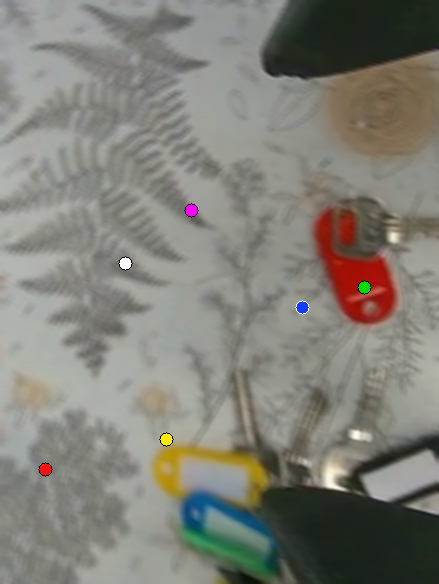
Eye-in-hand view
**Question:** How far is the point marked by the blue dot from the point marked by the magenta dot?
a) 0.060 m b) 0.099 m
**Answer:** a)

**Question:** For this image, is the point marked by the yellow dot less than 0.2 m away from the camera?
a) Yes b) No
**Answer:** b)

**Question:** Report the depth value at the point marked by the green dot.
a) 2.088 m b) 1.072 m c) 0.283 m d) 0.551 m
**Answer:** c)

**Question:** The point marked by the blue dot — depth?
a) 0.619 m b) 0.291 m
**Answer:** b)

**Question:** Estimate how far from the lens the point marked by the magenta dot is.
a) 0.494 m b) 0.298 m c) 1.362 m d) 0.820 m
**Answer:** b)

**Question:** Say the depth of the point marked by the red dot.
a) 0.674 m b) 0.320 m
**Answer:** b)

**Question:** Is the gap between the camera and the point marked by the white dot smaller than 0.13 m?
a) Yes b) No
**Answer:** b)

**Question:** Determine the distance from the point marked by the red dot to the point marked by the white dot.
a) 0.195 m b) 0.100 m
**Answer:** b)

